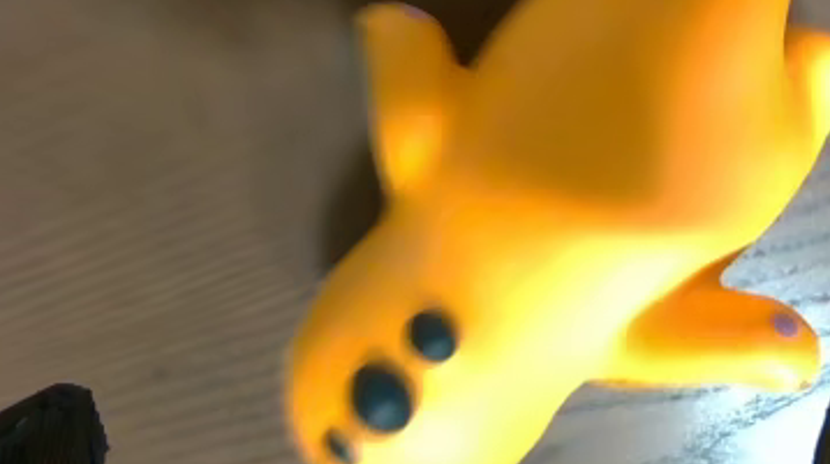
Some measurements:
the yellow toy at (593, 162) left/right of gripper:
right
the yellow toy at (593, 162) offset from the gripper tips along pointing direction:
2 in
